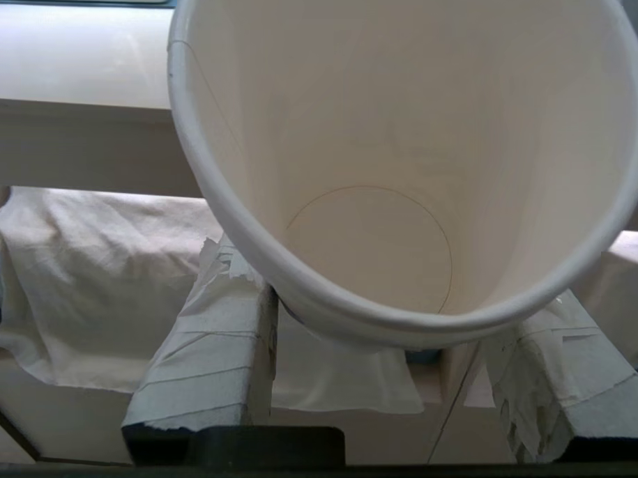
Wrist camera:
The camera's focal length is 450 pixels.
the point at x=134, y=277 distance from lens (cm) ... 74.2
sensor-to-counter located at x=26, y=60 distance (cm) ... 47.5
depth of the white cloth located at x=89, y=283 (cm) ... 75.5
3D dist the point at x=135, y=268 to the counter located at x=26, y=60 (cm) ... 35.0
